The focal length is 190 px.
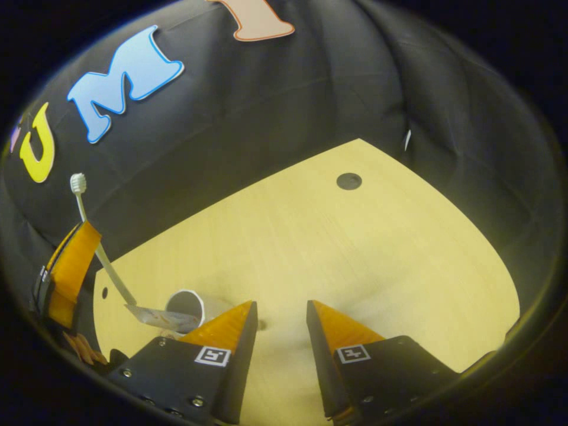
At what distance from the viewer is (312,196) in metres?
0.41

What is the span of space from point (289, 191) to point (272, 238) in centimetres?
14.0

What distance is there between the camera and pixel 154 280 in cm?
40.4

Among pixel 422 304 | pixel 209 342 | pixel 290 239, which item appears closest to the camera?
pixel 209 342

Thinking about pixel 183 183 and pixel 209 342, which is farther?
pixel 183 183

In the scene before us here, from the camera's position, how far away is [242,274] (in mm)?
324

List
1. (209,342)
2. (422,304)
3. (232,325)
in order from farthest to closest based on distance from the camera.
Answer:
(422,304) > (232,325) > (209,342)

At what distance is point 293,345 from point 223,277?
19.3 centimetres

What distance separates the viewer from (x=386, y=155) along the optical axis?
422 millimetres

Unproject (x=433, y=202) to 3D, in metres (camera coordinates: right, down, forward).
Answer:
(0.289, -0.033, 0.295)

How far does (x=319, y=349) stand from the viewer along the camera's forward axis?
0.09 m

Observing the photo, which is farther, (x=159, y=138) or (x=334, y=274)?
(x=159, y=138)

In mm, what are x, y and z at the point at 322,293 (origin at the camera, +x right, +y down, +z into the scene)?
(59, 133, 260)

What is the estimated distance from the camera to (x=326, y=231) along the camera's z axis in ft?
1.10

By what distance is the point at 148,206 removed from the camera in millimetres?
482

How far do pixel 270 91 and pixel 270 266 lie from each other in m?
0.43

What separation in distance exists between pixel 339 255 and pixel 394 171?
25.7 cm

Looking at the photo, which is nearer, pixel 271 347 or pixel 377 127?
pixel 271 347

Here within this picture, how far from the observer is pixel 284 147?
0.50m

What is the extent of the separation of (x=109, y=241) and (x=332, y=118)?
0.89m

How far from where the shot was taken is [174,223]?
1.819ft

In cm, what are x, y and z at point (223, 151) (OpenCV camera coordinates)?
(-14.6, -17.8, 45.3)

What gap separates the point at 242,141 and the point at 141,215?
39.9 centimetres
